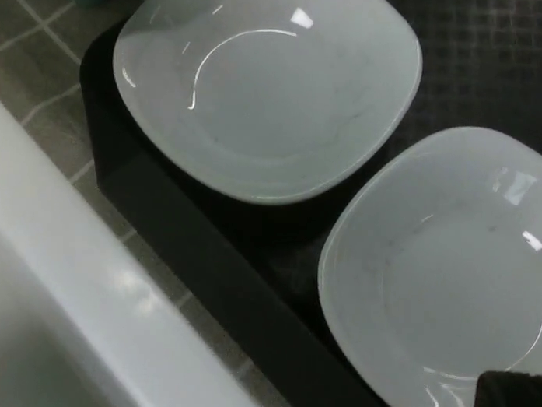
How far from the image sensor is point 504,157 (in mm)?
318

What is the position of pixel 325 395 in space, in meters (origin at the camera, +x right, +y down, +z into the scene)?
(0.022, 0.076, 0.275)

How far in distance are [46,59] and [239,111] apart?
0.325 ft

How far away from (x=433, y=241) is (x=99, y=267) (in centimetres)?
19.3

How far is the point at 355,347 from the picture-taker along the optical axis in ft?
0.924

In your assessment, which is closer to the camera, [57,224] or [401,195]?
[57,224]

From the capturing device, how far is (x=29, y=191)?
6.68 inches

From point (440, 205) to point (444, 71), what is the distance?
0.077 m

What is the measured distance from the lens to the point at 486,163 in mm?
320

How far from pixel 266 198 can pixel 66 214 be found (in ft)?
0.466

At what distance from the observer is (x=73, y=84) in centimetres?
34.5

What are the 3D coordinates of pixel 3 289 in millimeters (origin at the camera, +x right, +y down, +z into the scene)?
(-116, 37, 302)

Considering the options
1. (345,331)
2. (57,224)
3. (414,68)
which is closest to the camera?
(57,224)

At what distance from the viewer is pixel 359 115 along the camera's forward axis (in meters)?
0.331

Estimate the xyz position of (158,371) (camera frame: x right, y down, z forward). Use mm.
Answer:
(-26, 38, 157)

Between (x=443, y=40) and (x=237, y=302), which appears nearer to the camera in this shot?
(x=237, y=302)

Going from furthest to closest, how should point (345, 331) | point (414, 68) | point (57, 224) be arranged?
point (414, 68) > point (345, 331) > point (57, 224)

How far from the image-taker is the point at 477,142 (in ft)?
1.042

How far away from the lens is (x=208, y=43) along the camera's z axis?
0.352 meters

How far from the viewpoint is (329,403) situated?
27.4 centimetres

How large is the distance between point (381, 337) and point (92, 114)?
16.4cm

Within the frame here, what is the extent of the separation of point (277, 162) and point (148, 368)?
17.8 centimetres

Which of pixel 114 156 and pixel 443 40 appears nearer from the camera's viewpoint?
pixel 114 156
